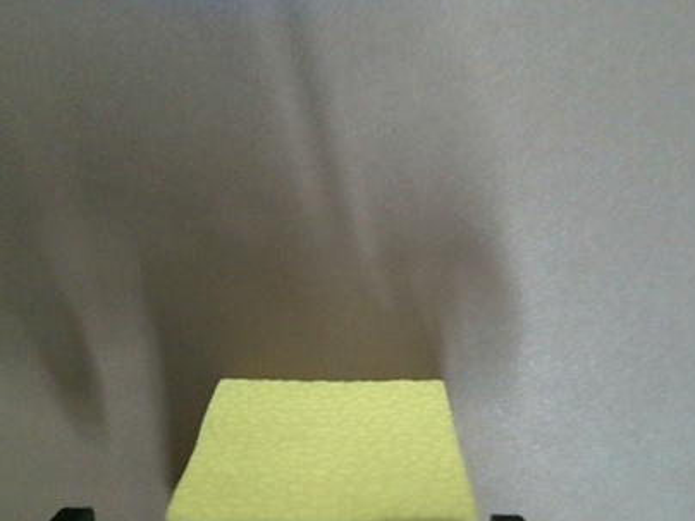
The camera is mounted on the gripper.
distance from the point at <112, 33> to the point at <71, 100> in inches?
0.7 inches
How much distance separates the camera from the point at <112, 33>?
A) 12.4 inches B) 6.0 inches C) 3.0 inches D) 25.2 inches
B) 6.0 inches
At what distance from the camera does the point at <71, 100> appear?
A) 3.3 inches B) 6.2 inches
B) 6.2 inches
In this image, is the point at <434, 279> over 3.8 inches away from the camera?
A) Yes B) No
A) Yes
how far away is the point at <632, 303> from the camera in this shot
A) 3.6 inches B) 21.7 inches C) 6.6 inches D) 12.0 inches
C) 6.6 inches
Where along the depth axis is the point at <418, 35>, counting from the camera?
A) 9.0 inches B) 6.0 inches
B) 6.0 inches
How far back from the lens is the point at <559, 116>?
A) 6.2 inches B) 13.4 inches C) 29.2 inches D) 63.6 inches
A) 6.2 inches
What is the distance between the camera and the point at <628, 346>?
A) 2.4 inches B) 1.4 inches C) 6.7 inches D) 4.0 inches
C) 6.7 inches
